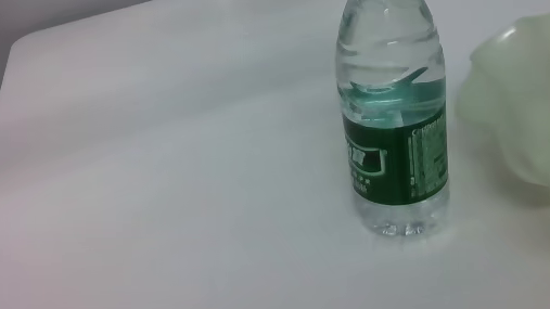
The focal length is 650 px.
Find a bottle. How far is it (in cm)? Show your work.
Location: (391, 67)
Edge pixels: (338, 82), (444, 75)
Span in the image = √((444 − 338)² + (82 − 75)²) = 106 px
Physical span ≈ 5.6 cm
Distance = focal length × physical span / span in the image = 650 × 5.6 / 106 = 34.3 cm
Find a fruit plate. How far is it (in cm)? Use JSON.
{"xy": [533, 80], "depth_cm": 46.8}
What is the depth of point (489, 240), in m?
0.383
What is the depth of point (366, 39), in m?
0.334
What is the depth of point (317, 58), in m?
0.607
